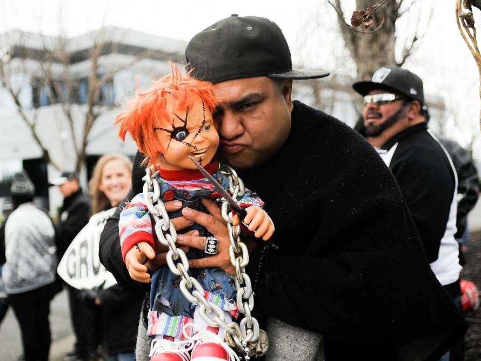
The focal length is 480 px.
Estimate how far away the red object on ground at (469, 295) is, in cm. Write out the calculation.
Edge pixels: (469, 280), (470, 311)
True size: about 28.5 cm
Apparent size = sqrt((470 - 469)^2 + (311 - 280)^2) = 31 px
Depth = focal length * true size / apparent size = 480 * 28.5 / 31 = 441.3 cm
